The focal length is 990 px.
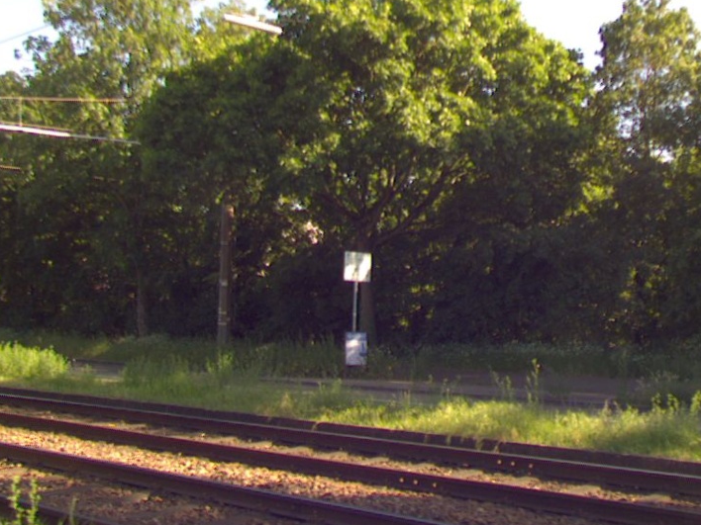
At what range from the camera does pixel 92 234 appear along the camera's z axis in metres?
43.5

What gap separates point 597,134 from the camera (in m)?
29.9

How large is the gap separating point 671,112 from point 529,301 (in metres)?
6.72

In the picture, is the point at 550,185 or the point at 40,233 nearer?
the point at 550,185

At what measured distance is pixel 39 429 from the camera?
1309 cm

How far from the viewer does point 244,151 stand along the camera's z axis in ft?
88.1

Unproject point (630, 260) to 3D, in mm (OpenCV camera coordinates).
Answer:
(7766, -50, 27046)

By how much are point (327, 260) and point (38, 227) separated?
2152 centimetres

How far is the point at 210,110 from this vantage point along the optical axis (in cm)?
2743

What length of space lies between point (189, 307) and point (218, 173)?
8699 millimetres

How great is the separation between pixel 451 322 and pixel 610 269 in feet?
17.5

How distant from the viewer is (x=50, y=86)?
38.5 metres

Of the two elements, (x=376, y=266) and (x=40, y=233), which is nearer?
(x=376, y=266)

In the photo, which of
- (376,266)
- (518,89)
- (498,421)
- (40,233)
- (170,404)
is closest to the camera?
(498,421)

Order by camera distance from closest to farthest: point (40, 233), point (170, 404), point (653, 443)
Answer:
point (653, 443) < point (170, 404) < point (40, 233)

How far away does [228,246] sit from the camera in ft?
119

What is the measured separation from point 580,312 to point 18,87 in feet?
79.9

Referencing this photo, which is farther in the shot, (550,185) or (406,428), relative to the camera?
(550,185)

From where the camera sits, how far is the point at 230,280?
3636cm

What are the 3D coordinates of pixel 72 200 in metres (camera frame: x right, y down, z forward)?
(-11.63, -2.55, 42.15)

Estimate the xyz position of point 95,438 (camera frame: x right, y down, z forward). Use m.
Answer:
(-3.11, 2.10, 12.21)

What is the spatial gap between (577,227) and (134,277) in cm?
1868

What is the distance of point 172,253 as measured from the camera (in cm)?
4138
